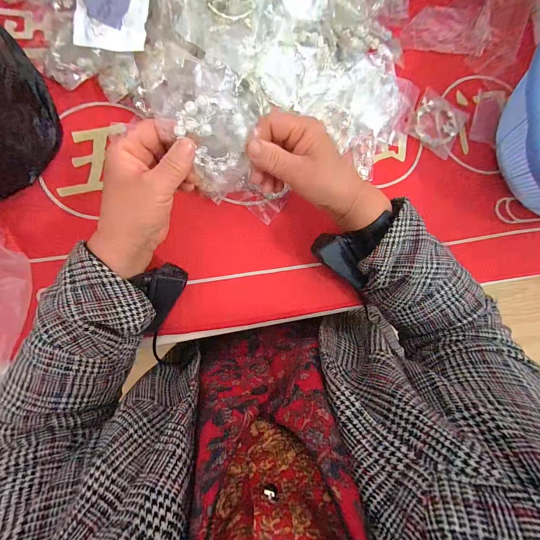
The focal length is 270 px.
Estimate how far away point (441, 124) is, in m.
0.35
